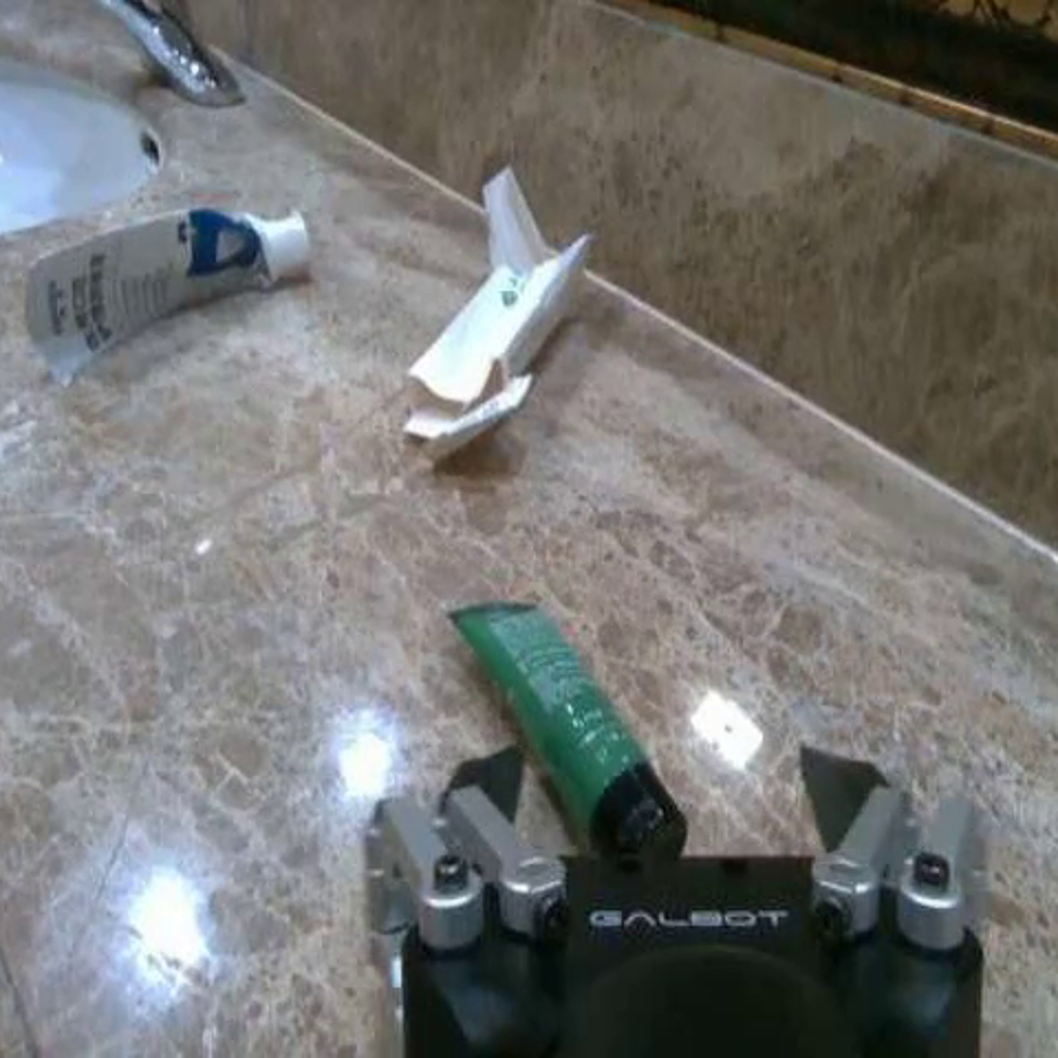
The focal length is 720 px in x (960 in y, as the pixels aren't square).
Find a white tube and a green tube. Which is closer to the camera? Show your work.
White tube: pixel (146, 265), depth: about 36.8 cm
Green tube: pixel (560, 717), depth: about 21.9 cm
Comparison: 21.9 < 36.8
Closer to the camera: green tube
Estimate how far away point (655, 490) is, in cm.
34.1
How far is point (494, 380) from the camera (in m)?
0.331
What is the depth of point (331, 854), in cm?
20.6
